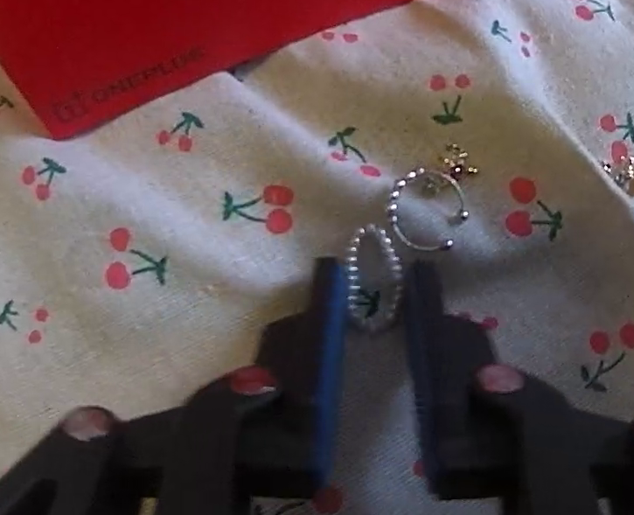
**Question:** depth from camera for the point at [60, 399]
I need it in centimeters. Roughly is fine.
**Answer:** 11 cm.

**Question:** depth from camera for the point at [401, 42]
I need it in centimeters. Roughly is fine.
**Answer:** 13 cm.

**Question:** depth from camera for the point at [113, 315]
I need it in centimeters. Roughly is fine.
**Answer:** 11 cm.

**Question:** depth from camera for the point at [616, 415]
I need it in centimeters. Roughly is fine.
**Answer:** 11 cm.

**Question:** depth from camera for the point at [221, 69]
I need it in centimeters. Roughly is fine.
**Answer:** 13 cm.

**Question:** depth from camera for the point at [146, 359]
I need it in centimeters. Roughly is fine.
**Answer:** 11 cm.

